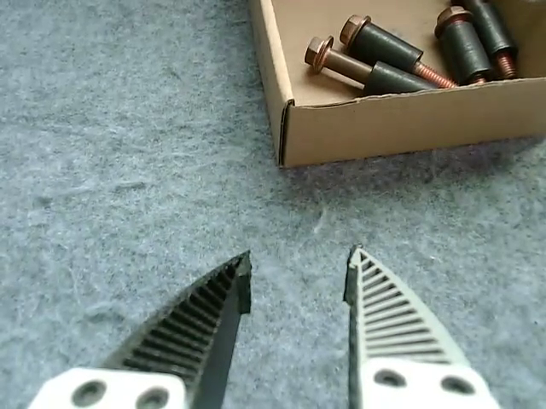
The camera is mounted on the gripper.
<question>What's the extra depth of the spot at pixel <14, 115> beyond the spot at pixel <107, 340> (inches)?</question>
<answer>Looks like 1.8 inches.</answer>
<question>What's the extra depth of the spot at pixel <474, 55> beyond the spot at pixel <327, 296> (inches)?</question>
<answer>Looks like 1.3 inches.</answer>
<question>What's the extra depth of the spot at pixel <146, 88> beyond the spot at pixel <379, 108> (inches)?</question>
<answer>Looks like 2.2 inches.</answer>
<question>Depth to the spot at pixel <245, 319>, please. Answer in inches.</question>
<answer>That's 6.4 inches.</answer>
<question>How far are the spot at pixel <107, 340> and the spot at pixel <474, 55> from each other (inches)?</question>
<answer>Approximately 8.7 inches.</answer>
